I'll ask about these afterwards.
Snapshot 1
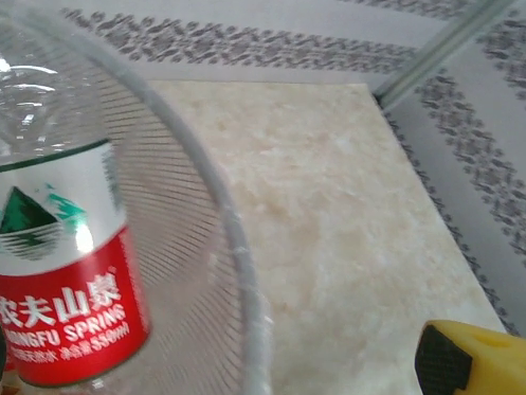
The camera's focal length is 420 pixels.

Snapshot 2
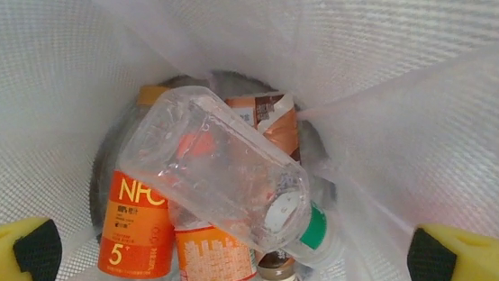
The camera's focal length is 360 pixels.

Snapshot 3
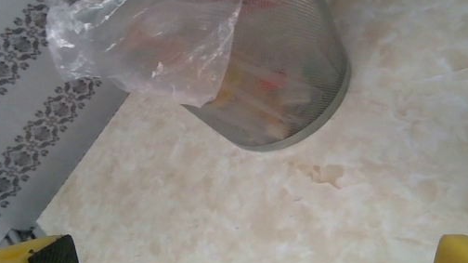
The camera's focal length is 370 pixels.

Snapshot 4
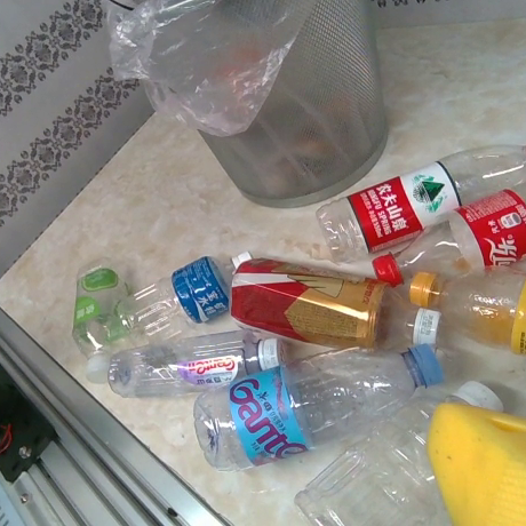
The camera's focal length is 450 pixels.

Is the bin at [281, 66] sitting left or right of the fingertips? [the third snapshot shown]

right

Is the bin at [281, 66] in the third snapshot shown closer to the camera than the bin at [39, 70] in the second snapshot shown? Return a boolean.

False

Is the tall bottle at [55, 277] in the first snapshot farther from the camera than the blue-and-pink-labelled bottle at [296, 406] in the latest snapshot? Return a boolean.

False

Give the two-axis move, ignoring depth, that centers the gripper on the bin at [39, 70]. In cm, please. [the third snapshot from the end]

left 10.3 and up 0.8

